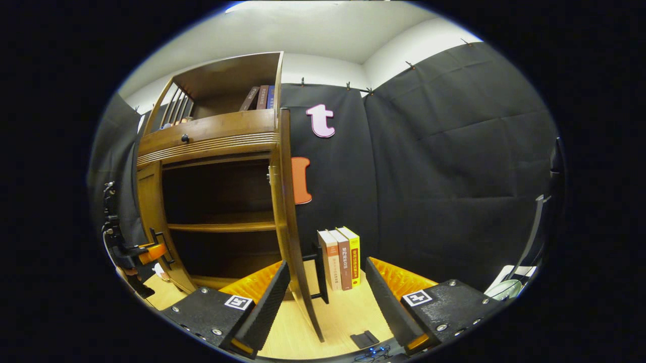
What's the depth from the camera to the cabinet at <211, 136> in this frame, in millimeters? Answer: Maybe 380 mm.
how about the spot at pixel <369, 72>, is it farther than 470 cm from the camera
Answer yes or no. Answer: No
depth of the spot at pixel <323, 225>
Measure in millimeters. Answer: I'd say 1080 mm.
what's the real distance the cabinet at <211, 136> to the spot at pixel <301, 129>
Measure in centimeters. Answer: Looks like 75.1 cm.
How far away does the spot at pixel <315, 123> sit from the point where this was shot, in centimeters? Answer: It's 108.9 cm away.
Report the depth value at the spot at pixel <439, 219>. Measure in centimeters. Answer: 71.4 cm.
